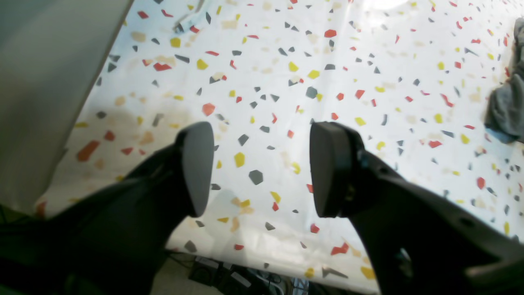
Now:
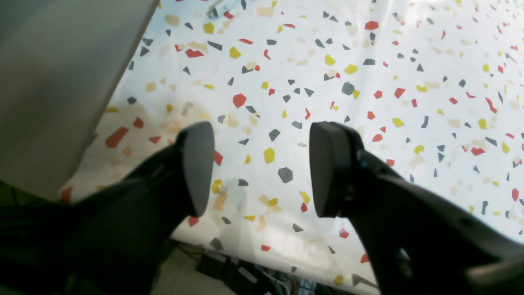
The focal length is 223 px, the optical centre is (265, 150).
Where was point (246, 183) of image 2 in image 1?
[218, 187]
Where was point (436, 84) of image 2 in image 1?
[392, 84]
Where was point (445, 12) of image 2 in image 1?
[399, 17]
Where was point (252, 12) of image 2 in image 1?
[217, 26]
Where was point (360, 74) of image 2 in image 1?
[322, 79]
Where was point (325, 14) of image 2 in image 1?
[286, 25]
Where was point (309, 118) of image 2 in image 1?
[276, 122]
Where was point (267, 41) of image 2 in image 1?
[233, 52]
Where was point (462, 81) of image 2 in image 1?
[416, 80]
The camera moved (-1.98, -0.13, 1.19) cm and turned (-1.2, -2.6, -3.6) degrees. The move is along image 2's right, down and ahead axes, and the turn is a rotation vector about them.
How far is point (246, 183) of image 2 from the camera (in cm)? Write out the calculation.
Match in image 1: (218, 187)
Lens distortion: small
Corrected for the turn = (218, 187) rotated by (1.2, 2.6, 3.6) degrees = (227, 179)
Parallax in x = 227 − 246 = -19 px
Pixels from centre = 227 − 265 = -38 px
Depth = (focal length × move right − pixels from centre × move ahead) / parallax = (223 × (-1.98) − (-38) × 1.19) / (-19) = (-441.54 − (-45.22)) / (-19) = -396.32 / (-19) = 20.9 cm
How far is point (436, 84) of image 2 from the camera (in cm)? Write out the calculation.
Match in image 1: (392, 84)
Lens distortion: small
Corrected for the turn = (392, 84) rotated by (1.2, 2.6, 3.6) degrees = (411, 86)
Parallax in x = 411 − 436 = -25 px
Pixels from centre = 411 − 265 = 146 px
Depth = (focal length × move right − pixels from centre × move ahead) / parallax = (223 × (-1.98) − 146 × 1.19) / (-25) = (-441.54 − 173.74) / (-25) = -615.28 / (-25) = 24.6 cm
